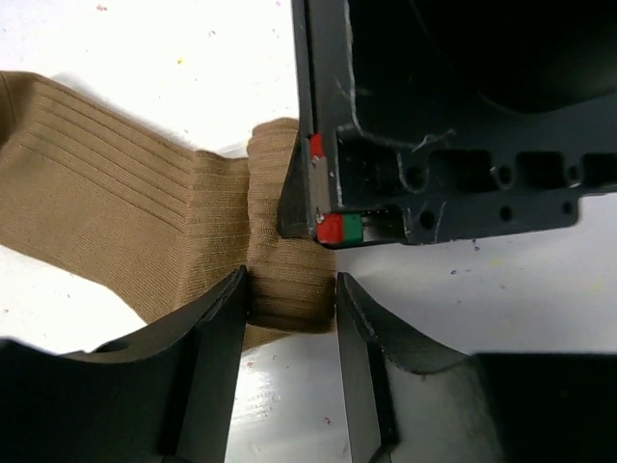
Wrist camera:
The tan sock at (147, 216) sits 8.1 cm from the gripper's fingertips.
